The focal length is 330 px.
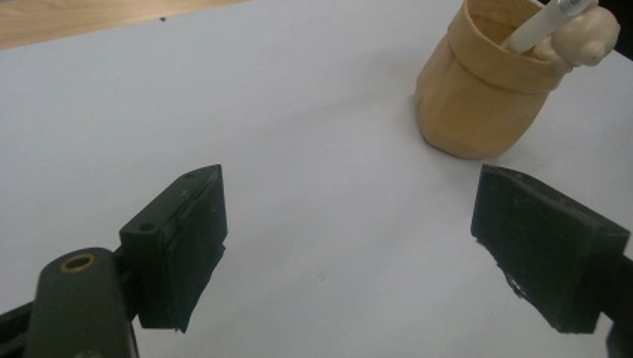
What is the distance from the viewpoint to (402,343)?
0.519 ft

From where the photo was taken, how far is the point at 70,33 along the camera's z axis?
0.852 ft

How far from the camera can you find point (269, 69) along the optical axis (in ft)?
0.846

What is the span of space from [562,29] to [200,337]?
23.1 centimetres

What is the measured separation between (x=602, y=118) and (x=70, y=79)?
1.402 feet

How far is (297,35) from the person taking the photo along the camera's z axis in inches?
11.31

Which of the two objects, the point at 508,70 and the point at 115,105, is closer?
the point at 508,70

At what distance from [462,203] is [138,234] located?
0.196 meters

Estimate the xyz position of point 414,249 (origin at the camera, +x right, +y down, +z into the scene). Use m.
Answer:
(0.056, 0.041, 0.187)

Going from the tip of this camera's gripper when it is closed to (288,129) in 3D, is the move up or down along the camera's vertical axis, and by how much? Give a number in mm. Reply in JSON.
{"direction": "up", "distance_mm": 37}

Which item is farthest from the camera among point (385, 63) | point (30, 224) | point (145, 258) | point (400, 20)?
point (400, 20)

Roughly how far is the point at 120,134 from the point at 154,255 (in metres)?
0.173

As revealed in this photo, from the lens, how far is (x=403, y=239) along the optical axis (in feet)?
0.624

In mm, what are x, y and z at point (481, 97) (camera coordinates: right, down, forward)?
(95, -47, 187)

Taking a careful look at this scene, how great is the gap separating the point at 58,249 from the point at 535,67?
261 mm

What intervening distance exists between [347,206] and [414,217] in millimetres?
42

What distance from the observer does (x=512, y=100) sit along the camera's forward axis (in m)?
0.183

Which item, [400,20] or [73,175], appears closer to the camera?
[73,175]

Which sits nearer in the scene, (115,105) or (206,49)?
(115,105)

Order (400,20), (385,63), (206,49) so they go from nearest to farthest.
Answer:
(206,49) → (385,63) → (400,20)

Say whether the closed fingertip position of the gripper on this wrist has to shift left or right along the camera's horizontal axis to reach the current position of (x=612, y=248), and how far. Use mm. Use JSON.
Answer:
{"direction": "right", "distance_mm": 49}

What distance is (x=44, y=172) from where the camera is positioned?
0.184m

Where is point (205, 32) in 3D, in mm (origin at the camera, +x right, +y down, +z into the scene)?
(-95, -125, 273)

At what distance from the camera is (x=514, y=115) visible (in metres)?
0.191

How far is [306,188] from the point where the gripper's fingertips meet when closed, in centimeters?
9.1

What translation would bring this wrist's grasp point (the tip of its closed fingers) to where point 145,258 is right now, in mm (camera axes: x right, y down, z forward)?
(-45, 14, -46)

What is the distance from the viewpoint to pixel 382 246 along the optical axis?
186 mm
